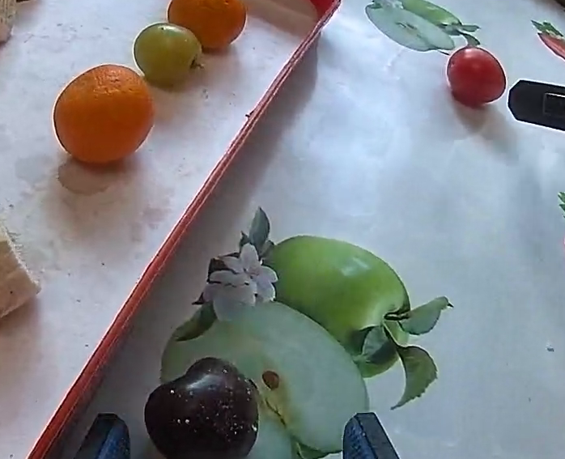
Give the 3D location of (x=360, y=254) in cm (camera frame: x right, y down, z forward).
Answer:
(2.7, 0.8, 17.4)

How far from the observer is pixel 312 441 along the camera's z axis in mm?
130

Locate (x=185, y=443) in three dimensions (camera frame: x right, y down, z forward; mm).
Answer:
(-22, 49, 105)

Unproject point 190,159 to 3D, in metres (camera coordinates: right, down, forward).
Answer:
(-0.033, -0.026, 0.179)

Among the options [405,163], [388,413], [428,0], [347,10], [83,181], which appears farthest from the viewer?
[428,0]

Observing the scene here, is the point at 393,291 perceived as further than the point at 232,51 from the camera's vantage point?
No

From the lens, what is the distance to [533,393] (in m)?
0.157

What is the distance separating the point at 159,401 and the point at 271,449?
3.7cm

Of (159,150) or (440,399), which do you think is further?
(159,150)

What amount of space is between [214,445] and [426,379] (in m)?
0.076

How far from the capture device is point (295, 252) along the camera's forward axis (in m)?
0.167

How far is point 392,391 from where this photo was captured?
0.145 meters

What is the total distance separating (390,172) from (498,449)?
11.6cm

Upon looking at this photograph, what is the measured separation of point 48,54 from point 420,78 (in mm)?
189

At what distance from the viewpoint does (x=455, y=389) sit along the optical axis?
15.0 cm

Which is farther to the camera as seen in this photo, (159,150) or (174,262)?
(159,150)

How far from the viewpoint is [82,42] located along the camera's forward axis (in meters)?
0.207

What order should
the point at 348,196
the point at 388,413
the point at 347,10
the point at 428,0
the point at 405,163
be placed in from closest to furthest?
the point at 388,413, the point at 348,196, the point at 405,163, the point at 347,10, the point at 428,0

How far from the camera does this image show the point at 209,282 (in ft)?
0.501

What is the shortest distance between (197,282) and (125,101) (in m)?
0.063

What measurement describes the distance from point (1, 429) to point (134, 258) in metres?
0.065

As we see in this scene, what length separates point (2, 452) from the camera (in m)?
0.103

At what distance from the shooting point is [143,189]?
0.165m
